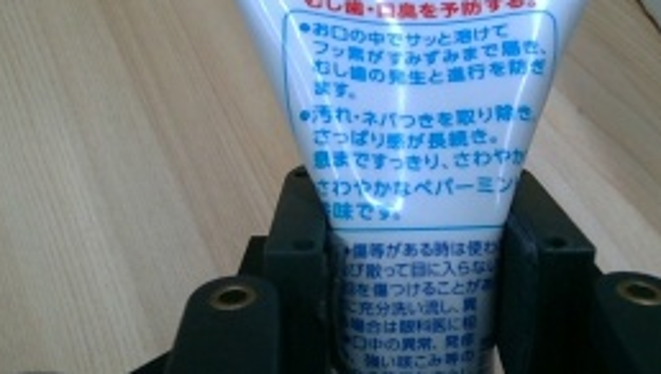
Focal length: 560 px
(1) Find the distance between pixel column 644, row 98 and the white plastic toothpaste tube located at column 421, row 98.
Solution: 7.1 inches
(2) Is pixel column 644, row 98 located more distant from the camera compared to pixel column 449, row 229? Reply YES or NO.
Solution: YES
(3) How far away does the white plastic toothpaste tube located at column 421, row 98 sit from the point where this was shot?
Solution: 3.0 inches
